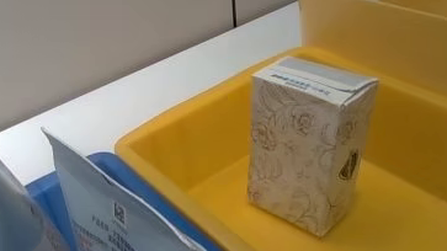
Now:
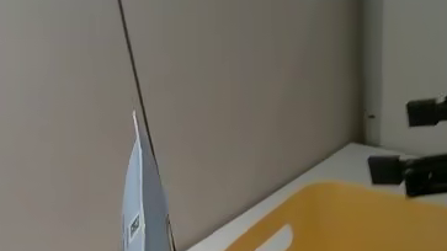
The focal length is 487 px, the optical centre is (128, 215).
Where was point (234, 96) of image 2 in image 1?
out of view
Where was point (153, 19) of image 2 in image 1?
out of view
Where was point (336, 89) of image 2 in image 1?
out of view
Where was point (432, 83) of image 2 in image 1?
out of view
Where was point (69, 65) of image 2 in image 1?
out of view
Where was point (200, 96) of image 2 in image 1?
out of view
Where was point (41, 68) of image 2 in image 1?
out of view
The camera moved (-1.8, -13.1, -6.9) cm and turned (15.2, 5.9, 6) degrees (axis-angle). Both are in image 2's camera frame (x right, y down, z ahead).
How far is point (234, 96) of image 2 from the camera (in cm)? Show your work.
In image 1: out of view, so can't triangulate
Depth: about 66.0 cm
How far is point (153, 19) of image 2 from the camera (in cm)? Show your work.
In image 1: out of view, so can't triangulate
Depth: about 54.4 cm
